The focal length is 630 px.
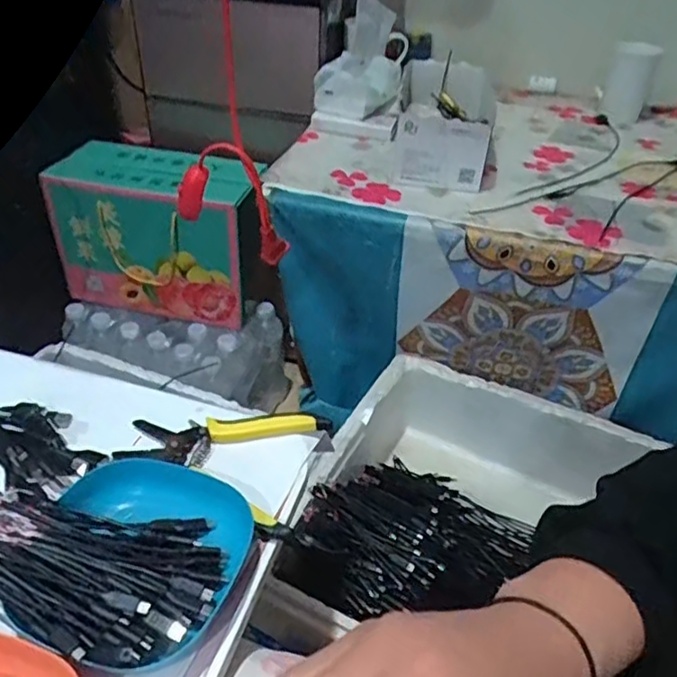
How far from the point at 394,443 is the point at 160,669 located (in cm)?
66.1

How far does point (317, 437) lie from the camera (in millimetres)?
525

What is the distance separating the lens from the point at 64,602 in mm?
372

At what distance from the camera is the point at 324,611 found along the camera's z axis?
2.115 ft

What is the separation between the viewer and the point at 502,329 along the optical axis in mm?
841

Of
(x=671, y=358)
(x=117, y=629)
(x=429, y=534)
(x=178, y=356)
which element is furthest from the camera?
(x=178, y=356)

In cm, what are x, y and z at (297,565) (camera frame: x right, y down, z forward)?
(-4.4, 24.5, 68.1)

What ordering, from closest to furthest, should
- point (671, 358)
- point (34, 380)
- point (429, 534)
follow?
point (34, 380) < point (429, 534) < point (671, 358)

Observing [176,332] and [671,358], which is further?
[176,332]

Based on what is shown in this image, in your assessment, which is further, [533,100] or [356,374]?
[533,100]

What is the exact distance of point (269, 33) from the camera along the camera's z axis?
0.877 meters

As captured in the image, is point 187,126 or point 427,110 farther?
point 187,126

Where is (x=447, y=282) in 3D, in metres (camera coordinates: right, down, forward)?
(0.140, -0.072, 0.809)

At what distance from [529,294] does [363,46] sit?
0.456 metres

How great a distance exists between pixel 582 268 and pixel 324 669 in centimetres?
63.6

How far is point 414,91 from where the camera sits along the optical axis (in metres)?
0.965

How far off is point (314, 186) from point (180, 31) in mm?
314

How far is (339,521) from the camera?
706 millimetres

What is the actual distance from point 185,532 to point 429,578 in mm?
331

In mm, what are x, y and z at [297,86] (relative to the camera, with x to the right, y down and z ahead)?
(-61, -373, 936)

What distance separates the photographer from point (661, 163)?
0.921m

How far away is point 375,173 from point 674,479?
0.610 metres

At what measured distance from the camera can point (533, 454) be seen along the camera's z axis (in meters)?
0.905
